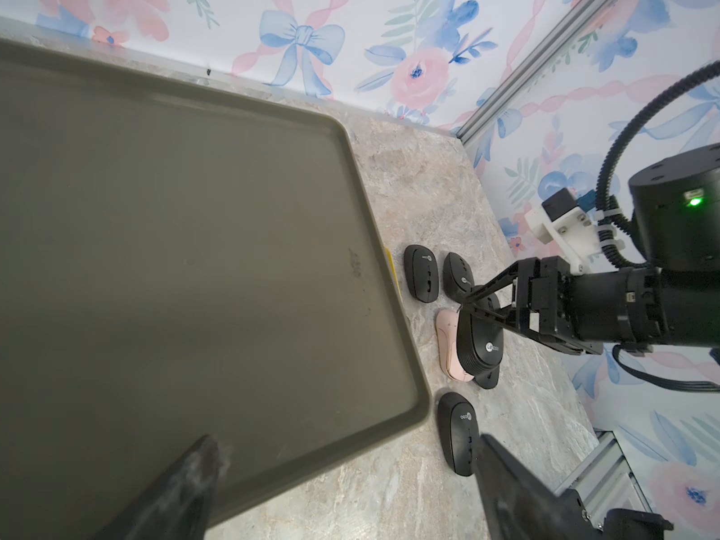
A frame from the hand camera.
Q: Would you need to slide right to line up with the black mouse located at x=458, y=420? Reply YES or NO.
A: YES
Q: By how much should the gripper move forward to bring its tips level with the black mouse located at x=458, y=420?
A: Roughly 8.7 inches ahead of the tips.
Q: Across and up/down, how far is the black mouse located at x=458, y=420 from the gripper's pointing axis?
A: Move the gripper 5.9 inches to the right and 10.4 inches down.
